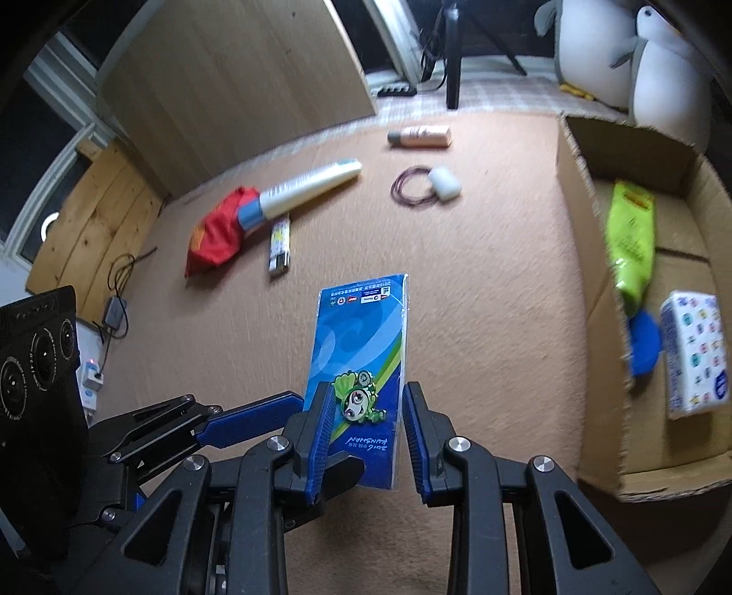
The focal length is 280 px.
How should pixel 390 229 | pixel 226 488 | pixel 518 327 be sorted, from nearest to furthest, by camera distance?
pixel 226 488 < pixel 518 327 < pixel 390 229

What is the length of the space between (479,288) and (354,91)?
1.126 feet

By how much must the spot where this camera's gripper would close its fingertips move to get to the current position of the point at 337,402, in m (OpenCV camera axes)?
(-0.016, 0.005, 0.002)

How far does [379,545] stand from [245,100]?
58.7cm

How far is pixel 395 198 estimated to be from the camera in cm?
25.0

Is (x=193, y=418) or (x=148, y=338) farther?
(x=148, y=338)

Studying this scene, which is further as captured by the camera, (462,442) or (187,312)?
(187,312)

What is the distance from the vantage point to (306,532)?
161mm

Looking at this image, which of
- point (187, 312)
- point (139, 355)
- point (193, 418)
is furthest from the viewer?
point (139, 355)

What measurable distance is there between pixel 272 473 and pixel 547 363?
0.163 meters

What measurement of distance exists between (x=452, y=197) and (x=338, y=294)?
0.145 metres

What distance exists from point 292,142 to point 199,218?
8.43 inches

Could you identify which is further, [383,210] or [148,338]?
[148,338]

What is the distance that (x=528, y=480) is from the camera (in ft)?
0.198

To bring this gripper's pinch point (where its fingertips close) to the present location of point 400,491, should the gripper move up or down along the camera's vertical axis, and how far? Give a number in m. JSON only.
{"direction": "down", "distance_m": 0.074}

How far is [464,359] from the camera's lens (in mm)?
173

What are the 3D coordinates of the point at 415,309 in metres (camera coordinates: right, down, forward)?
(0.034, -0.005, 0.200)

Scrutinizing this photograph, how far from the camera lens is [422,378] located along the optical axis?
17.9cm

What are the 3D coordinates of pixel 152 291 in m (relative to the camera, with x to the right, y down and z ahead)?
(-0.392, -0.046, 0.402)

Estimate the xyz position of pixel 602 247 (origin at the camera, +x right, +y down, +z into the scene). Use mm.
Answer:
(124, -37, 107)

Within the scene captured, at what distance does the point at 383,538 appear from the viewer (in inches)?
5.63

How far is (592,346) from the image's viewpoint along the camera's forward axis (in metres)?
0.130

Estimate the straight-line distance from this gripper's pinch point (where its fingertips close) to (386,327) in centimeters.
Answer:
3.3

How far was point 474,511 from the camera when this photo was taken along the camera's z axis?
0.050m

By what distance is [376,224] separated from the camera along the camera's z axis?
0.246 m

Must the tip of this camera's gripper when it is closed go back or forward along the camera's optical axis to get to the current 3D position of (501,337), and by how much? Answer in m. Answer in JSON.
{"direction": "forward", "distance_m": 0.039}

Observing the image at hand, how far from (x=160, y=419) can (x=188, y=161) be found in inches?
23.53
